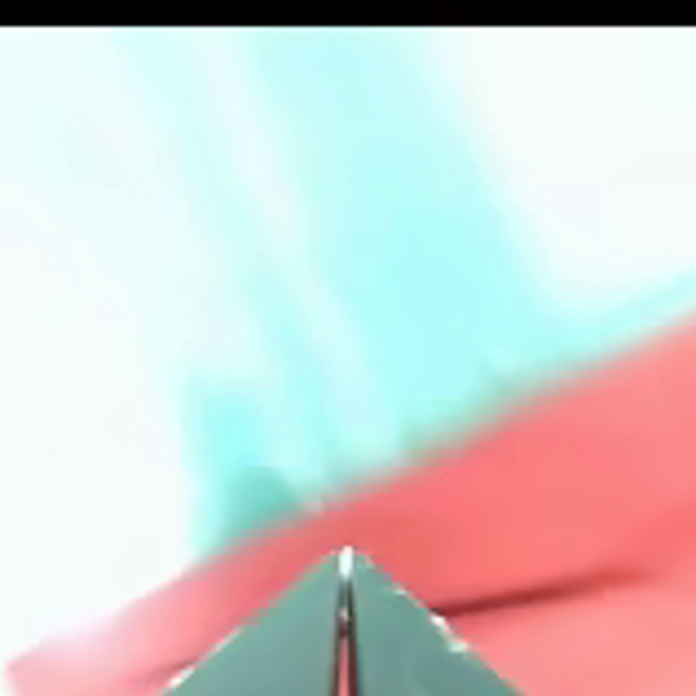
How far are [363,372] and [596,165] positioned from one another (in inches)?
4.11

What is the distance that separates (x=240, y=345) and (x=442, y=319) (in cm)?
6.7

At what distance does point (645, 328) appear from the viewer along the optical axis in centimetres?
35.3

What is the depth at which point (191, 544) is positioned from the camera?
33.6cm

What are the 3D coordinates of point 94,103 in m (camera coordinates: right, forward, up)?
(-0.080, 0.342, 0.078)

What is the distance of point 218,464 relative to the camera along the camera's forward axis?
339 millimetres

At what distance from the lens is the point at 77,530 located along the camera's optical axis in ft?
1.094

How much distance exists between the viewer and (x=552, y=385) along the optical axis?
1.145 ft

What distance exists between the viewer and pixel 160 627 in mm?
333

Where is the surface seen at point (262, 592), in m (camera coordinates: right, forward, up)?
(-0.028, 0.336, -0.078)

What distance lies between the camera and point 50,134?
341 millimetres

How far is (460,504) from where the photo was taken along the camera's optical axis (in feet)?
1.127

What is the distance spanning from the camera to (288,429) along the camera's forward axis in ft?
1.124

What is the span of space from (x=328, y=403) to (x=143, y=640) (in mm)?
96

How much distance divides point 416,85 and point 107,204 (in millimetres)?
107

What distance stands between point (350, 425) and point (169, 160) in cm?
10.3

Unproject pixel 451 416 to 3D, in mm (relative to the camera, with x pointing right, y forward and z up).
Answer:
(34, 346, -22)

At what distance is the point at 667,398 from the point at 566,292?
0.049 meters
